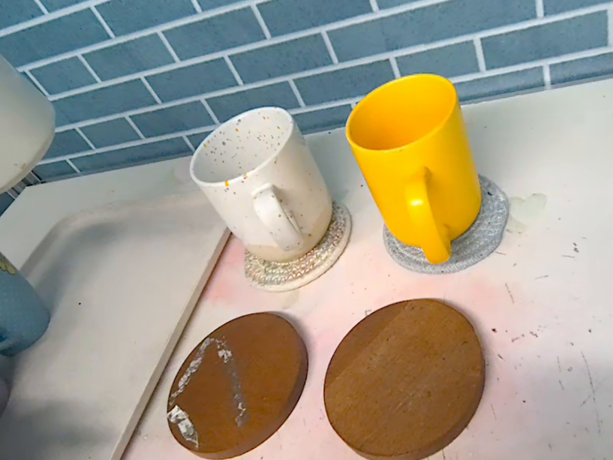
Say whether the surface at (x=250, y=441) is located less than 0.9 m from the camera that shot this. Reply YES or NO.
YES.

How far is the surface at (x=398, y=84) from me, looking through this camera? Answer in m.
0.379 m.

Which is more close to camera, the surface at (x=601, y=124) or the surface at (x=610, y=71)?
The surface at (x=601, y=124).

